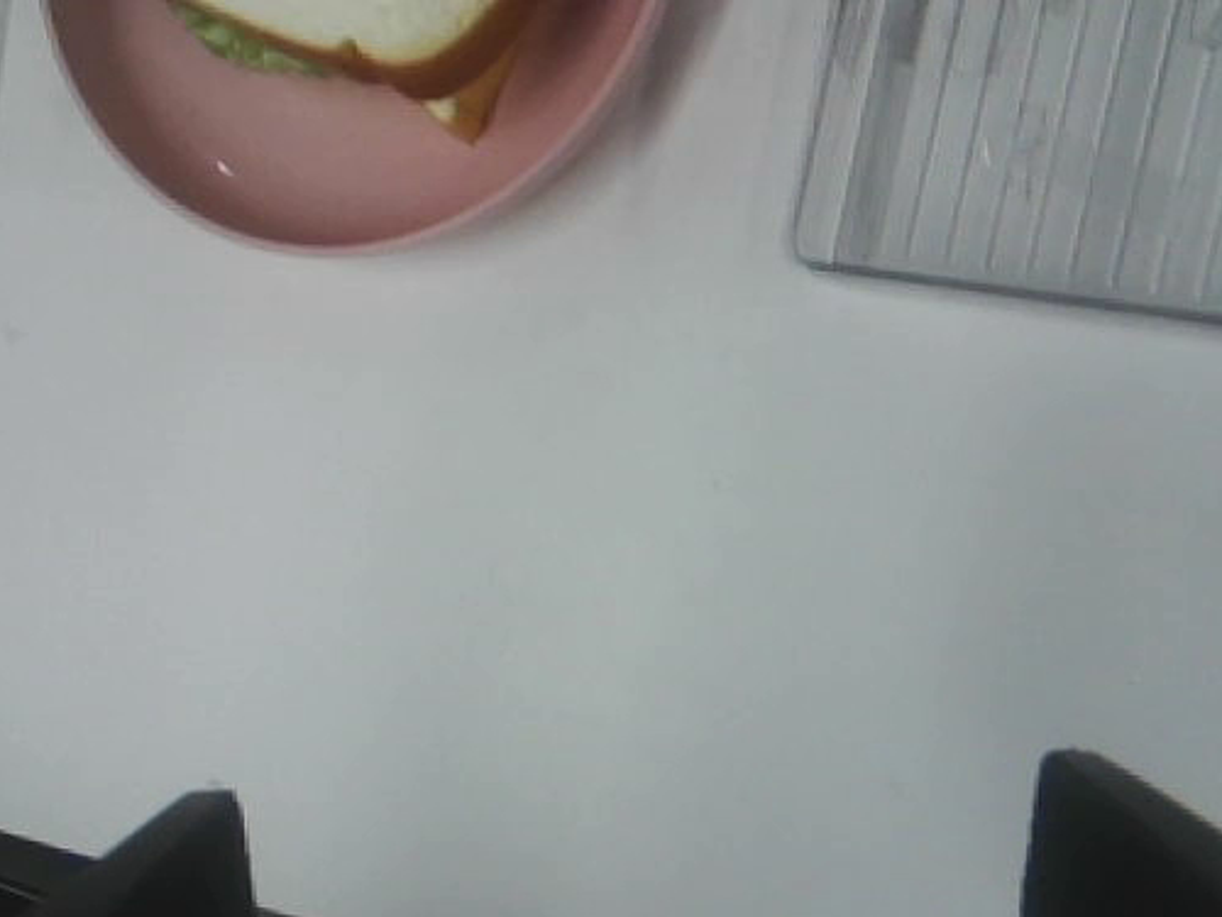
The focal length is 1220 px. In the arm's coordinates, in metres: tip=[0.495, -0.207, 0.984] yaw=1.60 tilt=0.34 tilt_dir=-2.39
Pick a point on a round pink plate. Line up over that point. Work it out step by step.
Round pink plate: pixel (336, 165)
Where the gripper would land: (786, 563)
Error right in the image ≈ -0.145 m
Error up in the image ≈ 0.118 m
Image right, in the arm's axes = (cos(yaw), sin(yaw)) = (cos(1.60), sin(1.60)) = (-0.029, 1.000)
Image up, in the arm's axes = (-sin(yaw), cos(yaw)) = (-1.000, -0.029)
Move = error right × image right + error up × image up = -0.145 × (-0.029, 1.000) + 0.118 × (-1.000, -0.029) = (-0.114, -0.148) m
Goal = tip + move = (0.495, -0.207) + (-0.114, -0.148) = (0.381, -0.355) m
Length of the move = √((-0.114)² + (-0.148)²) = 0.187 m
Lined up before the move (within 0.02 m)? 0.187 ≥ 0.02, so no
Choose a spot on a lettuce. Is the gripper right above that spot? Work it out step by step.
Lettuce: pixel (228, 42)
Where the gripper would land: (786, 563)
Error right in the image ≈ -0.170 m
Error up in the image ≈ 0.150 m
Image right, in the arm's axes = (cos(yaw), sin(yaw)) = (cos(1.60), sin(1.60)) = (-0.029, 1.000)
Image up, in the arm's axes = (-sin(yaw), cos(yaw)) = (-1.000, -0.029)
Move = error right × image right + error up × image up = -0.170 × (-0.029, 1.000) + 0.150 × (-1.000, -0.029) = (-0.145, -0.174) m
Goal = tip + move = (0.495, -0.207) + (-0.145, -0.174) = (0.350, -0.381) m
Length of the move = √((-0.145)² + (-0.174)²) = 0.226 m
Lined up (within 0.02 m)? 0.226 ≥ 0.02, so no
